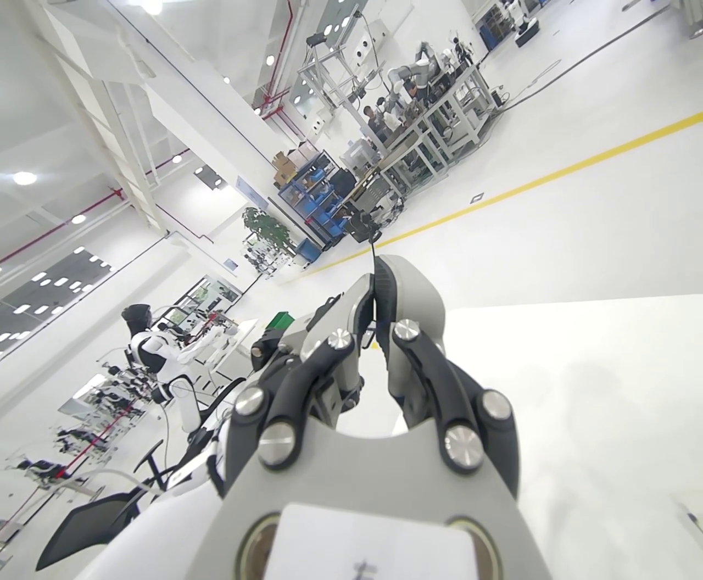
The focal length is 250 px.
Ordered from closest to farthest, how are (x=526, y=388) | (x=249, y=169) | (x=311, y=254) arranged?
(x=526, y=388) < (x=249, y=169) < (x=311, y=254)

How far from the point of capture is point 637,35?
232.7 cm

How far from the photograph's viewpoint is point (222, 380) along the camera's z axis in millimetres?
3038

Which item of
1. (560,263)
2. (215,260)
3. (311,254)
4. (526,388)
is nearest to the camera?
(526,388)

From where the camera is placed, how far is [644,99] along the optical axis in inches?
64.68

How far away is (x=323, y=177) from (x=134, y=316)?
4043 millimetres

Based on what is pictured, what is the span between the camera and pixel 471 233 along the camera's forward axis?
2019 mm

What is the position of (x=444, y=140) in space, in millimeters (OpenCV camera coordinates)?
(1076, -1979, 3678)

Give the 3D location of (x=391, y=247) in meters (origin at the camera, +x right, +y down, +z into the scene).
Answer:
(0.235, -0.297, 3.112)

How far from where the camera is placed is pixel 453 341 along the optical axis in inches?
19.62

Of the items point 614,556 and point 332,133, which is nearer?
point 614,556

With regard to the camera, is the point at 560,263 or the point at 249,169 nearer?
the point at 560,263

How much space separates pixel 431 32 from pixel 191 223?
866.5 cm

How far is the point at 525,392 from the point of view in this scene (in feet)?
1.133

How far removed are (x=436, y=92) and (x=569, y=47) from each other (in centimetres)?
221.3

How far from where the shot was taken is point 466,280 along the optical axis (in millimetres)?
1666

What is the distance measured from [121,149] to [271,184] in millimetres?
4303

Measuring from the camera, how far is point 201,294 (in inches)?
274.68

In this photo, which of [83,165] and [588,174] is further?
[83,165]

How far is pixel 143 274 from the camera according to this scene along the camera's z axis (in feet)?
22.685

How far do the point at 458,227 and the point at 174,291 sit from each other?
831.4cm

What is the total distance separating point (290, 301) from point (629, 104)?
16.063ft

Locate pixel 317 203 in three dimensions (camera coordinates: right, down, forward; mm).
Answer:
(-1187, -1454, 5228)
